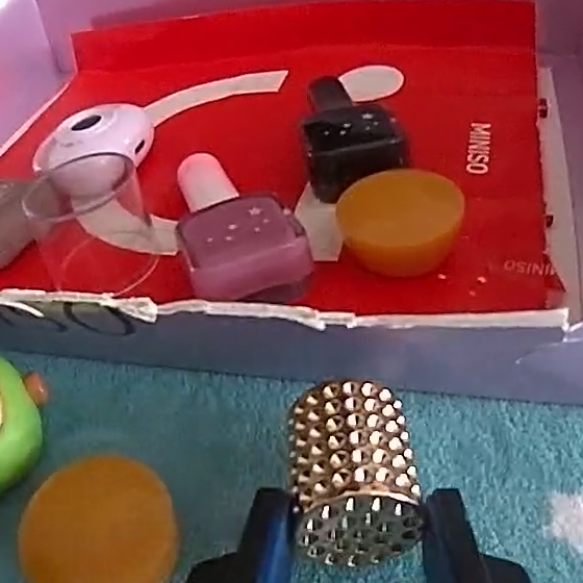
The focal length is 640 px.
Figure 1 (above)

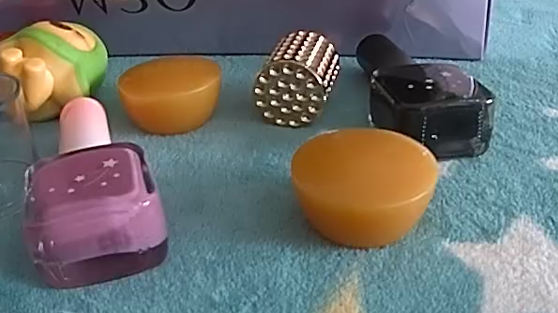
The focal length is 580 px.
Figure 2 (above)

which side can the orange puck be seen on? Right.
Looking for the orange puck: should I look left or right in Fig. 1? Left.
